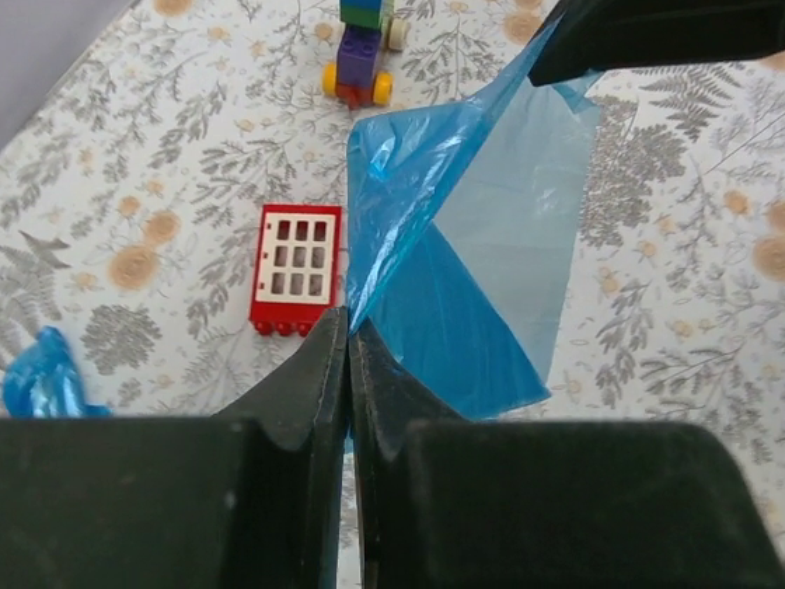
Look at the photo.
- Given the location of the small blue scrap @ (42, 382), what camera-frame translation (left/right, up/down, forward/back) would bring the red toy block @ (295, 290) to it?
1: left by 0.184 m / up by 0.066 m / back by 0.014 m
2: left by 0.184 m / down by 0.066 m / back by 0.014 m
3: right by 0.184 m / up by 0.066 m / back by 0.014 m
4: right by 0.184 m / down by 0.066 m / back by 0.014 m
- 2
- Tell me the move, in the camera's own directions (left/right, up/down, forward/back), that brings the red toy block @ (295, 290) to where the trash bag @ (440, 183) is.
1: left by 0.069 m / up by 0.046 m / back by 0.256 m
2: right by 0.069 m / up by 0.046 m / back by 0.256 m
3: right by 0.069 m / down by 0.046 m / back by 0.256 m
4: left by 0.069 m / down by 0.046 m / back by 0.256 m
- 2
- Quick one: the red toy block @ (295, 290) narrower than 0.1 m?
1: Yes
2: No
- 1
